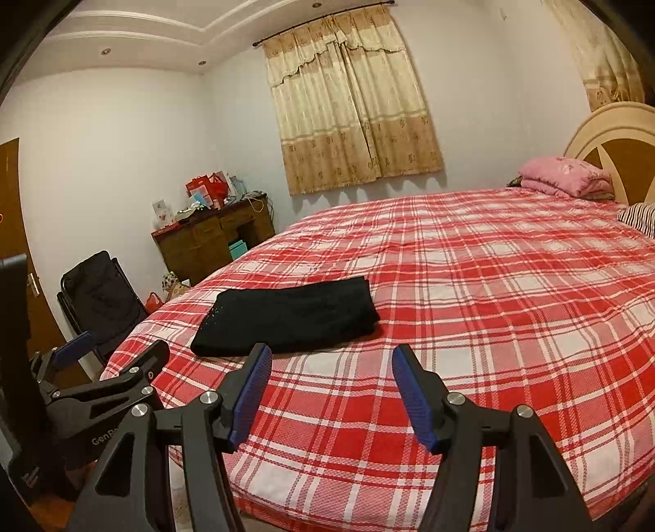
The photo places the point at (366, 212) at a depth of 1.21 m.
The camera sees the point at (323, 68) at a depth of 1.83 m.
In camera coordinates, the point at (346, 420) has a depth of 0.24 m.
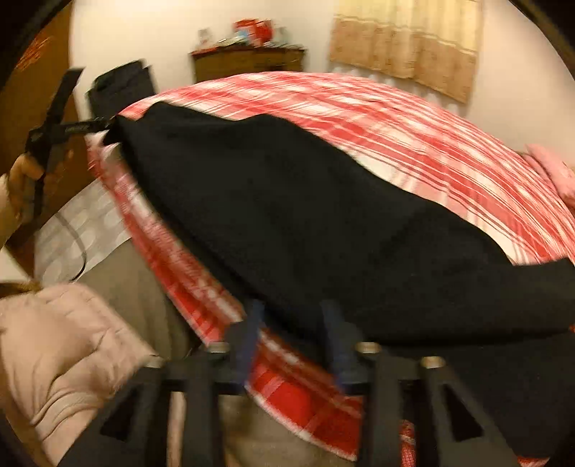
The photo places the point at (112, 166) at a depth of 0.25 m.
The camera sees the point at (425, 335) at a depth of 0.11 m.
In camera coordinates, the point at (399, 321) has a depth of 0.11 m.
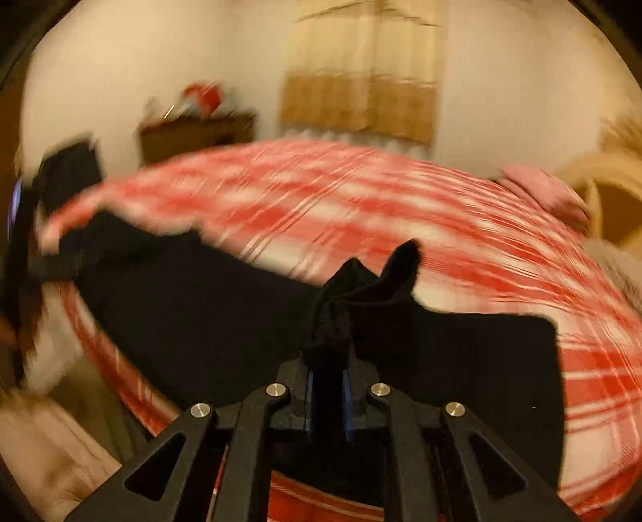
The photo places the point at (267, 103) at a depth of 2.19 m.
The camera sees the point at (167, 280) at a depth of 0.21 m.
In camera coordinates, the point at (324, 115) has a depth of 2.05 m.
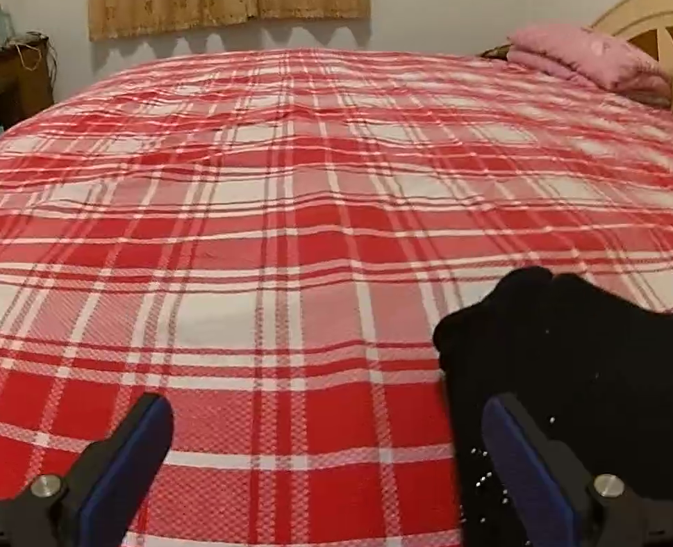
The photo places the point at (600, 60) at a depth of 1.04 m.
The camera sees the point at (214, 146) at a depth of 0.45 m.
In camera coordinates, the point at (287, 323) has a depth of 0.23 m.
